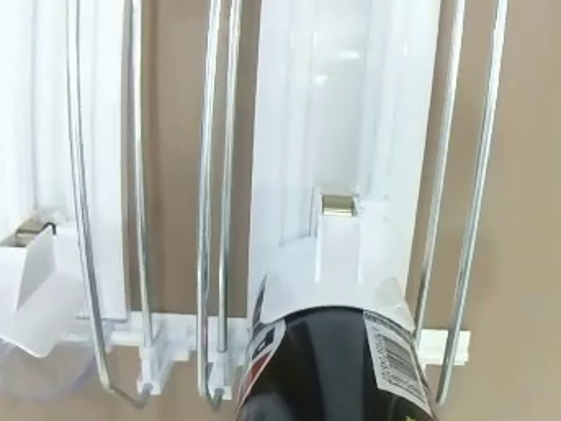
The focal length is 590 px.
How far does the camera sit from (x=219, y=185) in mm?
234

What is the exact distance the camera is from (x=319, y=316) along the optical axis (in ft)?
0.516

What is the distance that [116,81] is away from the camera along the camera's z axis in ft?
0.724

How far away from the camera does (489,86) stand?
0.220m

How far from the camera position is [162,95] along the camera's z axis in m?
0.225

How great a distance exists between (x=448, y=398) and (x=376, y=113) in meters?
0.137

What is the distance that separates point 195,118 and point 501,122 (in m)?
0.120

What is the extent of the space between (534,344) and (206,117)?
0.175 meters

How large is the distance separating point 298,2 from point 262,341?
0.124 meters

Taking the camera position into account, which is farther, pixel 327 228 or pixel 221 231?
pixel 221 231

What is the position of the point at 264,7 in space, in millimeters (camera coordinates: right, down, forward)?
(-7, -76, 212)

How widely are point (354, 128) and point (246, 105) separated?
0.137 ft

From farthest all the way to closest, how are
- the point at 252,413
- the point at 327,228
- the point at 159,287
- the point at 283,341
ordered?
the point at 159,287 > the point at 327,228 > the point at 283,341 > the point at 252,413

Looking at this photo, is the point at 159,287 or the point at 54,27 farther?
the point at 159,287

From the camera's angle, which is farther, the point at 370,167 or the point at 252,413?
the point at 370,167

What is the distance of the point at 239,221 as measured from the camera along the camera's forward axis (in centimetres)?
23.7

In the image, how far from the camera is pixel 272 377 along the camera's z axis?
0.139 m

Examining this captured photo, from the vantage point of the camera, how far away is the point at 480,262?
0.787ft

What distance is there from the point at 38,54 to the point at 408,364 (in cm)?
18.1

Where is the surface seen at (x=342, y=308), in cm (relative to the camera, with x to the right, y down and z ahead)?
(1.7, 2.7, 16.0)

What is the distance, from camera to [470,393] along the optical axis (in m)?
0.258

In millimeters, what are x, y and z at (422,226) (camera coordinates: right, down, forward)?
(58, 6, 237)

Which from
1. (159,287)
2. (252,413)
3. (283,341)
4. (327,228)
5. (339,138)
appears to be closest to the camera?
(252,413)
